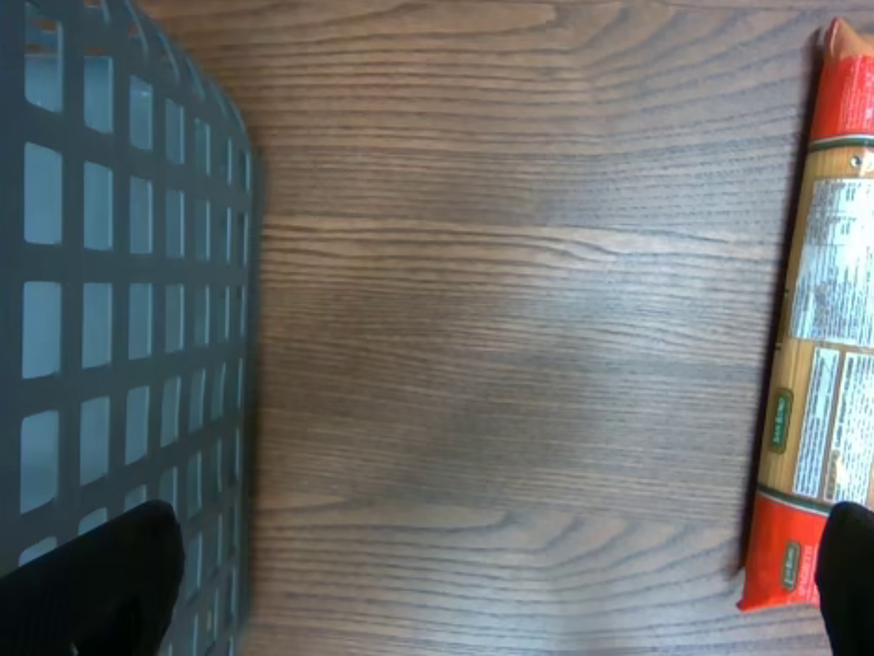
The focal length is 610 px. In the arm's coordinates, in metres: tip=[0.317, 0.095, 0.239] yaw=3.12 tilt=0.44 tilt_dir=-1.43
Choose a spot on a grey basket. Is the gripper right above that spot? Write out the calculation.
Grey basket: at (73, 179)
Going straight down, the gripper lands at: (520, 374)
Gap right in the image ~ -0.139 m
Gap up in the image ~ 0.075 m
Image right, in the arm's axes = (cos(yaw), sin(yaw)) = (cos(3.12), sin(3.12)) = (-1.000, 0.022)
Image up, in the arm's axes = (-sin(yaw), cos(yaw)) = (-0.022, -1.000)
Move = gap right * image right + gap up * image up = -0.139 * (-1.000, 0.022) + 0.075 * (-0.022, -1.000) = (0.137, -0.078) m
New position = tip + move = (0.317, 0.095) + (0.137, -0.078) = (0.454, 0.017) m
Length of the move = sqrt(0.137**2 + (-0.078)**2) = 0.158 m
Lined up (within 0.02 m)? 0.158 >= 0.02, so no
